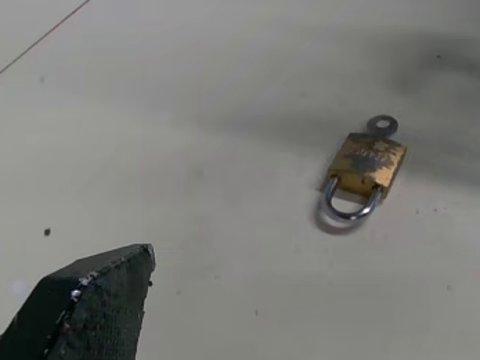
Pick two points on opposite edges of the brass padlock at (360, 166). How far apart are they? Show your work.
Actual span ≈ 2.4 cm
Opposite edges: (336, 154), (391, 182)
Span in the image = √((391 - 336)² + (182 - 154)²) = 62 px
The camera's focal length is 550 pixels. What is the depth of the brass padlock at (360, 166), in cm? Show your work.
Distance from the camera = focal length · actual span / span in the image = 550 · 2.4 / 62 = 21.3 cm
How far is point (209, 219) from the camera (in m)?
0.20
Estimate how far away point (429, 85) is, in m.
0.24
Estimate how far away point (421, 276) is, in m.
0.18
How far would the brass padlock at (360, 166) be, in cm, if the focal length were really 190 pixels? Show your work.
Distance from the camera = focal length · actual span / span in the image = 190 · 2.4 / 62 = 7.4 cm
